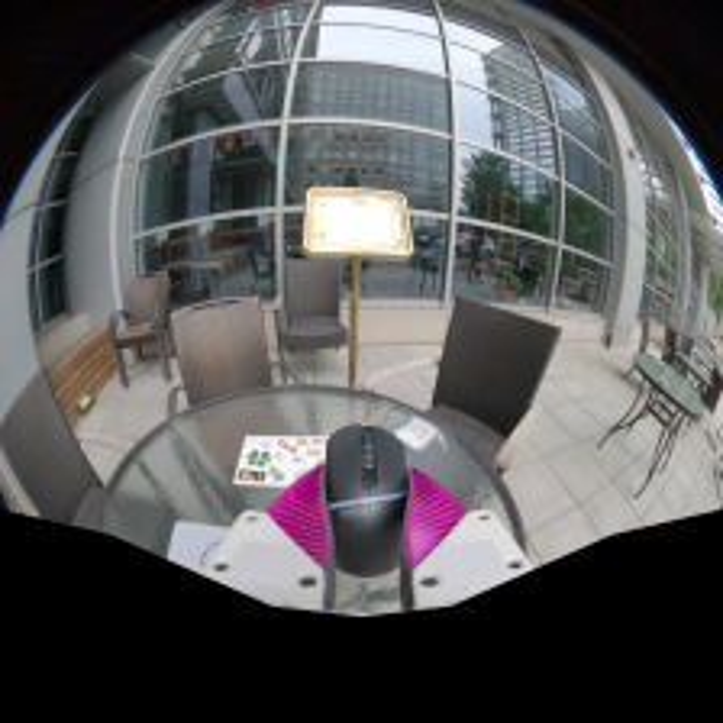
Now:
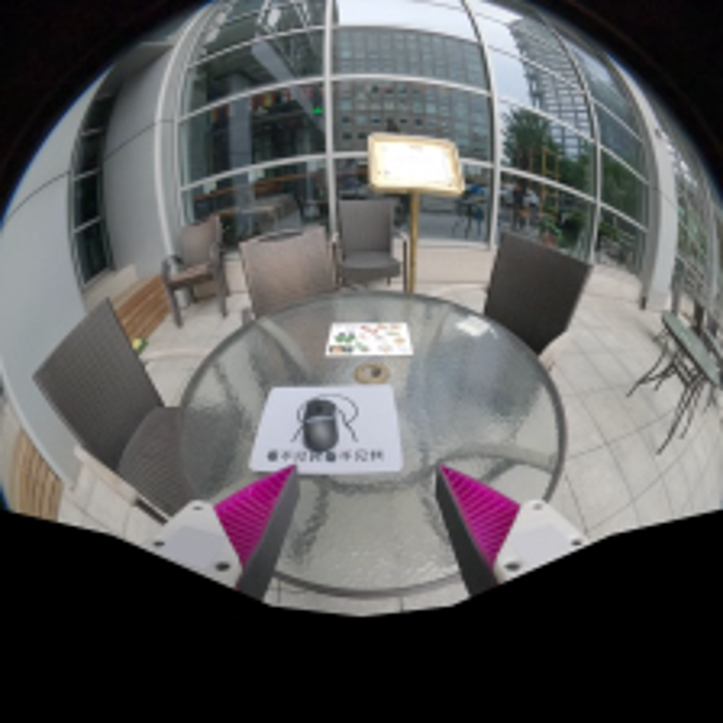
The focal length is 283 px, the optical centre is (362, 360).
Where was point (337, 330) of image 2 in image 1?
[250, 447]
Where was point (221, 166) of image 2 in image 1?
[177, 213]
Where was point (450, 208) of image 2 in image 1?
[404, 261]
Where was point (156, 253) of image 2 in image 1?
[106, 305]
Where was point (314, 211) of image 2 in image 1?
[264, 268]
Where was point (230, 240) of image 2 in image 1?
[178, 296]
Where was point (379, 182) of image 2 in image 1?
[313, 247]
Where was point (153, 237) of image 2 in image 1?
[104, 287]
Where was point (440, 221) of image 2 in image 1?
[392, 279]
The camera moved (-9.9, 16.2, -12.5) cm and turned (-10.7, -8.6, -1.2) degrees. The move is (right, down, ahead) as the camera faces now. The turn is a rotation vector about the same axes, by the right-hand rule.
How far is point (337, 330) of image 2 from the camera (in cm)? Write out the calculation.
In image 1: (250, 447)
Lens distortion: too large to triangulate
Estimated depth ~ 79.3 cm
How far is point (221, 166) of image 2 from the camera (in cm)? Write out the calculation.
In image 1: (177, 213)
Lens distortion: too large to triangulate
Estimated depth ~ 230.5 cm
